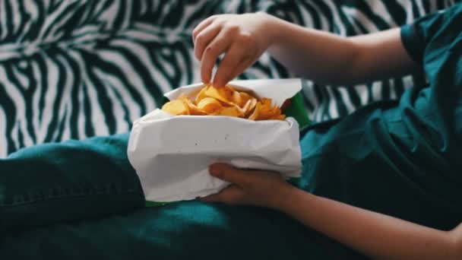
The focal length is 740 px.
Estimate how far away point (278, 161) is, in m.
1.012
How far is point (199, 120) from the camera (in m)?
0.973
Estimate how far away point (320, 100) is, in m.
1.381
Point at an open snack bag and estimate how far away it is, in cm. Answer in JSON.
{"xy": [214, 137], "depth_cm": 98.4}
